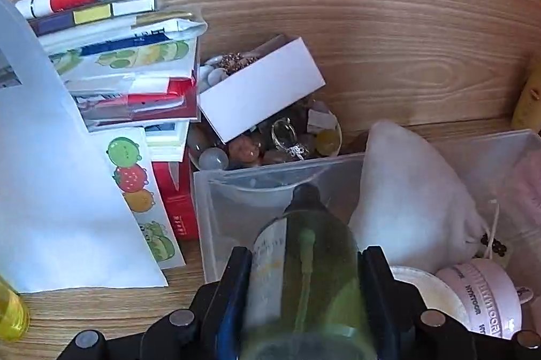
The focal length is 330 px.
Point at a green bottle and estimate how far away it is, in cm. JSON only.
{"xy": [306, 335], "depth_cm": 7.6}
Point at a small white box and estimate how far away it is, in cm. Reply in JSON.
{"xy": [282, 77], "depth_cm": 18.4}
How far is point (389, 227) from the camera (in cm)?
16.3
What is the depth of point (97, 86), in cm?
10.5
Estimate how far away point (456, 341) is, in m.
0.065
